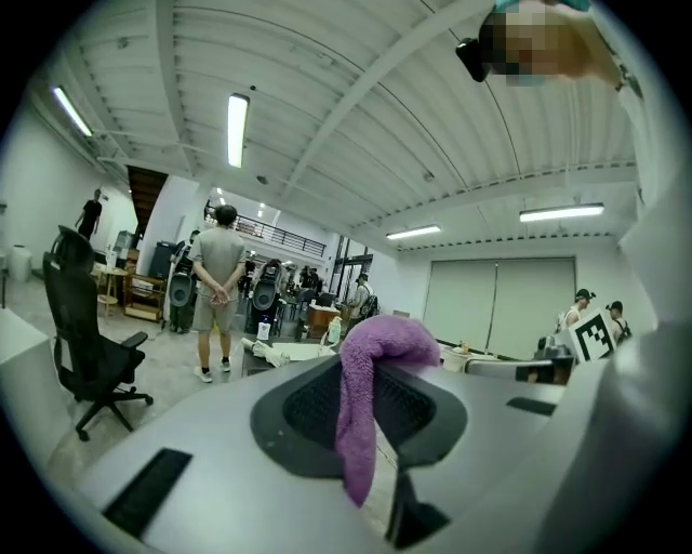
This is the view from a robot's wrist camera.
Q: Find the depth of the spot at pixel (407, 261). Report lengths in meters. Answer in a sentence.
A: Relative to the camera, the spot at pixel (407, 261) sits at a depth of 4.906m.
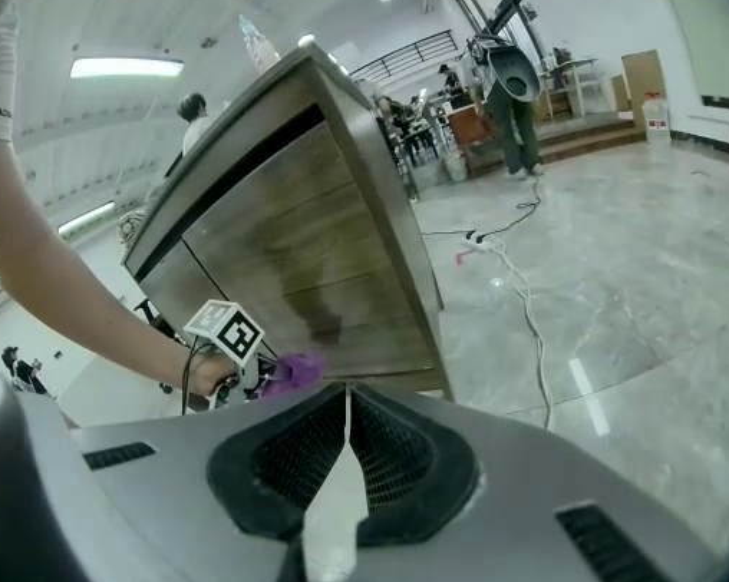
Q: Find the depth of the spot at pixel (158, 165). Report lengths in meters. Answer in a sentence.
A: Relative to the camera, the spot at pixel (158, 165) sits at a depth of 2.751m.
